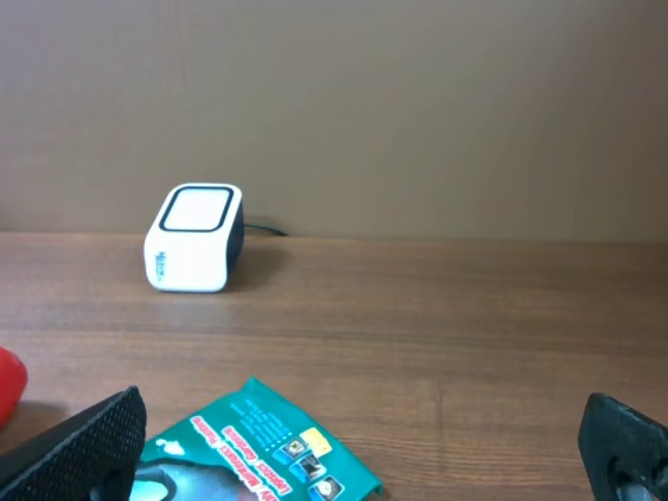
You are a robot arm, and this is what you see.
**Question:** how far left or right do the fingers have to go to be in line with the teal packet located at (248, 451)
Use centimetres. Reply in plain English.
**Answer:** The horizontal offset in the image from the tool tip to the teal packet located at (248, 451) is 7.3 cm left.

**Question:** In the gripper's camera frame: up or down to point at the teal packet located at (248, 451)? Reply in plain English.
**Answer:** Pointing the TCP at the teal packet located at (248, 451) means moving it in the image down.

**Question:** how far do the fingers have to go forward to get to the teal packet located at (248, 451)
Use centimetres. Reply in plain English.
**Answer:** Counting only the direction the gripper points, the teal packet located at (248, 451) is ahead of the jaw tips by 13.1 cm.

